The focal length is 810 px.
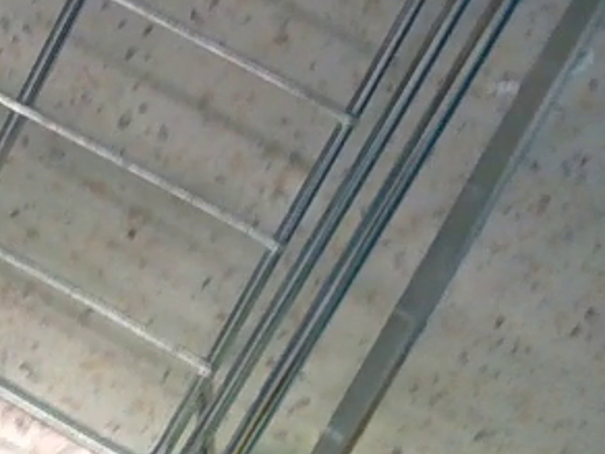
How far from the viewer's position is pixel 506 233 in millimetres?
195

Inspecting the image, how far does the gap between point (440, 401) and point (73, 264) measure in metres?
0.096

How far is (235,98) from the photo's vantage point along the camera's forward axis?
0.641ft

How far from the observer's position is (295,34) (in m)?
0.194

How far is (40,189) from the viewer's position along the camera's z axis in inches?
7.80

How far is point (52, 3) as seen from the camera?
0.642 feet

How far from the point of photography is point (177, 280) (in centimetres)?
19.8

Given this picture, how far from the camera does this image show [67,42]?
19.6 cm

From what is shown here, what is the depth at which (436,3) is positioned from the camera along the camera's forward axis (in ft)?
0.632

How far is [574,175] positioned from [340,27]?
0.211ft

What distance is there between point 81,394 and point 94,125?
68 mm

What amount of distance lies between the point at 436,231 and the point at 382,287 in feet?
0.060

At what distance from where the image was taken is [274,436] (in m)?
0.200

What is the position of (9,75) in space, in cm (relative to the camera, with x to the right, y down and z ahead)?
(-7.3, -3.7, 19.7)

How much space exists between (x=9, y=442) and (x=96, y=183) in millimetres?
71

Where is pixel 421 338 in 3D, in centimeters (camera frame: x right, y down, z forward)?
(2.8, 2.7, 19.6)

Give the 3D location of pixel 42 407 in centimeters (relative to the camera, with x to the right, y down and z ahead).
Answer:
(-6.6, 4.6, 20.1)
